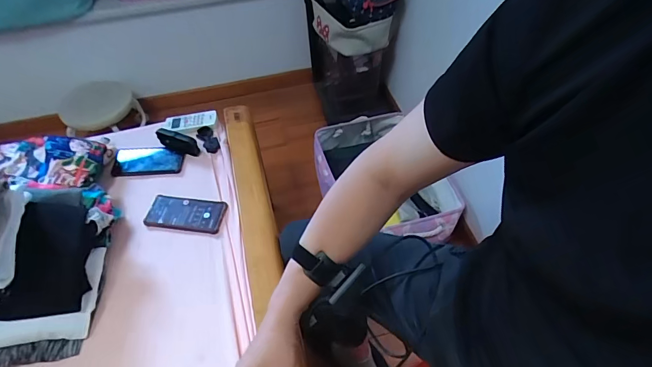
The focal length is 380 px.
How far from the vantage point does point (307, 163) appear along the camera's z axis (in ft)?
5.224

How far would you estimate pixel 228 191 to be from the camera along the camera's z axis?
0.840 metres

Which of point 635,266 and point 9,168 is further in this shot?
point 9,168

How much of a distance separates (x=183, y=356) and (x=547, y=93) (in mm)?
665

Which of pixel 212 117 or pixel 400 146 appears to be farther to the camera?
pixel 212 117

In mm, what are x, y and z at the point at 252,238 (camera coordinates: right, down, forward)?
(-144, 107, 746)

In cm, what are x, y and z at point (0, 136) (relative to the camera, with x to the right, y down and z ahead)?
(-139.2, -20.2, 161.8)

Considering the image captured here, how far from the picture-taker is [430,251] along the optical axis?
2.068ft

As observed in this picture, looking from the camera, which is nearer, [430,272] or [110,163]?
[430,272]

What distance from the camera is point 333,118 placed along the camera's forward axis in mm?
1777

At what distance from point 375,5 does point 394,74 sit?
1.233ft

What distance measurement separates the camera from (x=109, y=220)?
2.388 feet

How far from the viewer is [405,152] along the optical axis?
42.9 cm

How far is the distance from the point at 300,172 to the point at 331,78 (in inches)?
16.13

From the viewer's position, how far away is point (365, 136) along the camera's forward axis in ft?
4.799

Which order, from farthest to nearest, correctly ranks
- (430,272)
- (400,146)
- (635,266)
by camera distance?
(430,272)
(400,146)
(635,266)

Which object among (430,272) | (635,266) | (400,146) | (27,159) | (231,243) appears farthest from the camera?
(27,159)

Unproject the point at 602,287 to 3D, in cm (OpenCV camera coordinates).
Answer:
(17.4, 6.6, 23.9)

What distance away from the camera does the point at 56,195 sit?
717mm

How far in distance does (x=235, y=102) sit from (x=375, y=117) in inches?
32.69

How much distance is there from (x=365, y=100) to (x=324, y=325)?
1086 millimetres

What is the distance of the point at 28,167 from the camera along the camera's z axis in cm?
83.6

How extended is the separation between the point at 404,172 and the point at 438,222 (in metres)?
0.744
